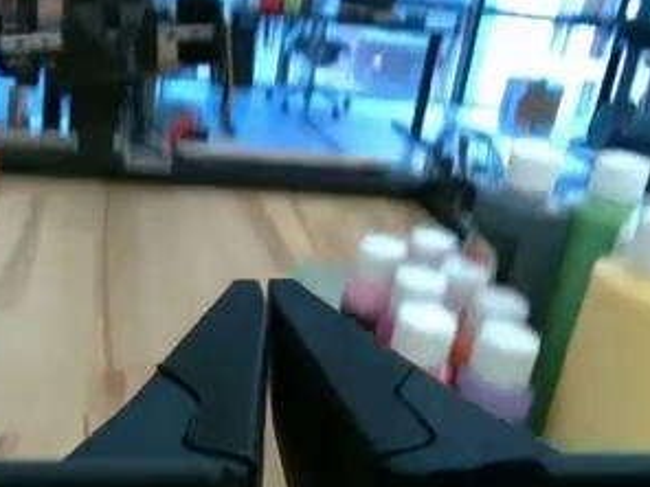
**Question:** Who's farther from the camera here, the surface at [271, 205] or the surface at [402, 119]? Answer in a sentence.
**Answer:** As for the surface at [271, 205] and the surface at [402, 119], the farther away is the surface at [402, 119].

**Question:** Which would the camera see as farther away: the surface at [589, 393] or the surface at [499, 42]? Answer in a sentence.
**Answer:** In this photo, of the surface at [589, 393] and the surface at [499, 42], the more distant one is the surface at [499, 42].

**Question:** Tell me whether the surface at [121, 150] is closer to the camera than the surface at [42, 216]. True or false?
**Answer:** false

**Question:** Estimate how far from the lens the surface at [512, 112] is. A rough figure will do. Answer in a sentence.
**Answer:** The surface at [512, 112] lies at roughly 489cm from the camera.

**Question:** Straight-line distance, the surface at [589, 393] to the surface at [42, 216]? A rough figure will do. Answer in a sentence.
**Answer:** The distance separating the surface at [589, 393] and the surface at [42, 216] is roughly 47cm.

